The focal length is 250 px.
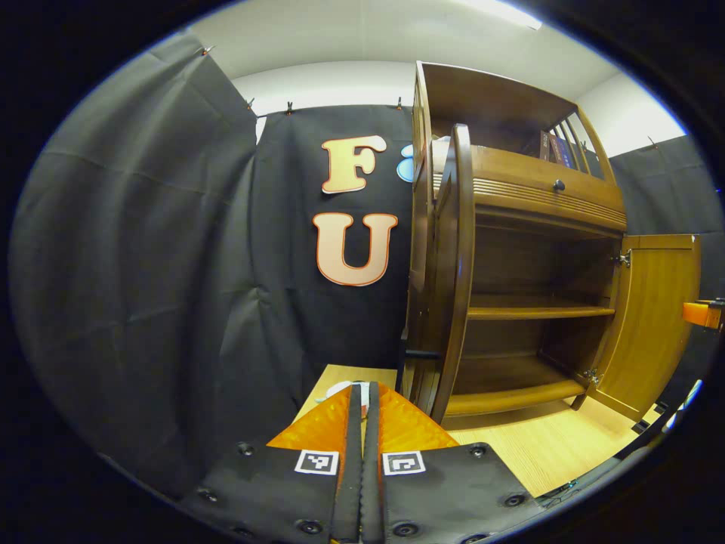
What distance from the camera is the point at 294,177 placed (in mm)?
972

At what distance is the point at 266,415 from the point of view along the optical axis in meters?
0.879

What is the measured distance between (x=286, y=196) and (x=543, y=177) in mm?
956

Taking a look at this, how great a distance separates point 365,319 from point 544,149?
1.038m

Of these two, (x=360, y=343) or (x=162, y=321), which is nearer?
(x=162, y=321)

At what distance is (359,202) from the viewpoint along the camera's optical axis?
0.943m

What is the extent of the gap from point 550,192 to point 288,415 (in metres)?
1.429

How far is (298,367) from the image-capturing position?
40.77 inches

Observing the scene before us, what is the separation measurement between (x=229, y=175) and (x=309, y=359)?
38.30 inches

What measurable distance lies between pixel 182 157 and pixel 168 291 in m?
0.486

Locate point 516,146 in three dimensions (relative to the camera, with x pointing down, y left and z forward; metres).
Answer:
(-0.618, -0.654, 0.749)

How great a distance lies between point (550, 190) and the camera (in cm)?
36.7

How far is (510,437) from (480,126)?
118.4 centimetres

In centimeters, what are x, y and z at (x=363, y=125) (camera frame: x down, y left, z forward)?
(-77.6, 0.0, 93.3)

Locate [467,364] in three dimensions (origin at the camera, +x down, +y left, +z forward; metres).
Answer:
(0.357, -0.357, 0.712)

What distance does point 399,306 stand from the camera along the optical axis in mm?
979

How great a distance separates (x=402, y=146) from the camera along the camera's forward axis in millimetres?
912

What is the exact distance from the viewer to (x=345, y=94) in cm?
96.1

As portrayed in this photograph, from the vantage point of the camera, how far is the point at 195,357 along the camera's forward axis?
631 mm

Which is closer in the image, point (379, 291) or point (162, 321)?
point (162, 321)
